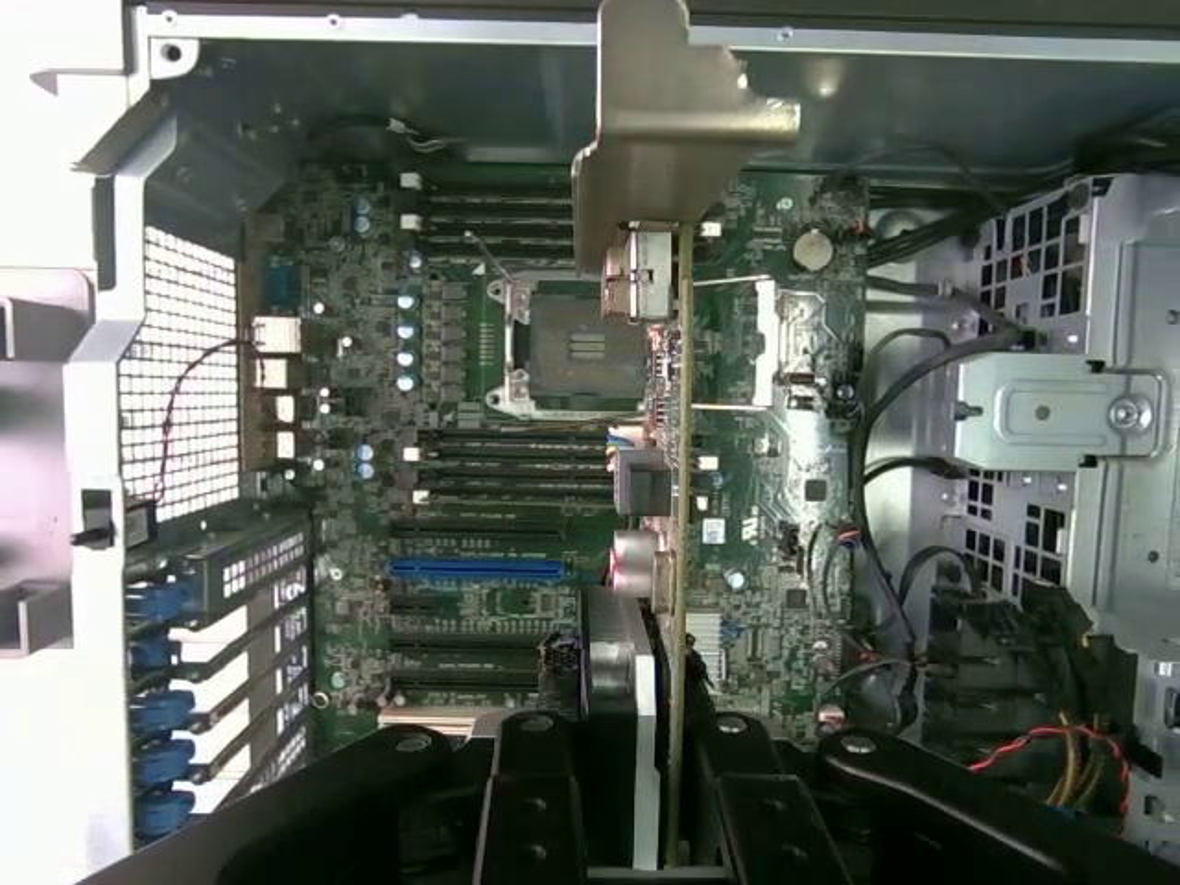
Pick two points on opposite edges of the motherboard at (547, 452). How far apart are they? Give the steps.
Actual span ≈ 28.6 cm
Edge pixels: (281, 457), (843, 448)
Span in pixels = √((843 − 281)² + (457 − 448)²) = 562 px
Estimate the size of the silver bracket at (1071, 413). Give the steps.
Actual span ≈ 8.5 cm
Edge pixels: (957, 409), (1162, 417)
Span in pixels = √((1162 − 957)² + (417 − 409)²) = 205 px
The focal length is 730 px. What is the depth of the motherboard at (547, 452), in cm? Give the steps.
Depth = focal length × actual span / span in pixels = 730 × 28.6 / 562 = 37.1 cm
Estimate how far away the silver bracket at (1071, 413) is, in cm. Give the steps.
Depth = focal length × actual span / span in pixels = 730 × 8.5 / 205 = 30.3 cm
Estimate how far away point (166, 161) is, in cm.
23.7
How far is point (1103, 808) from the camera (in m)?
0.302
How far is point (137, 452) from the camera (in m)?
0.242
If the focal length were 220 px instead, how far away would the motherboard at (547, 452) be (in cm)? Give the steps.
Depth = focal length × actual span / span in pixels = 220 × 28.6 / 562 = 11.2 cm
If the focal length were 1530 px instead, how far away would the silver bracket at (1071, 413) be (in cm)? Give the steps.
Depth = focal length × actual span / span in pixels = 1530 × 8.5 / 205 = 63.4 cm
